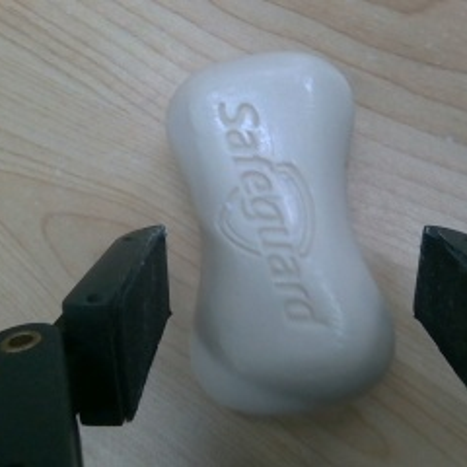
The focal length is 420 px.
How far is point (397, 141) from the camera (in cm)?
12.9
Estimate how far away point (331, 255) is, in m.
0.098
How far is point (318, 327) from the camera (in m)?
0.095
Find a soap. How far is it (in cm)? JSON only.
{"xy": [292, 345], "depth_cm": 9.5}
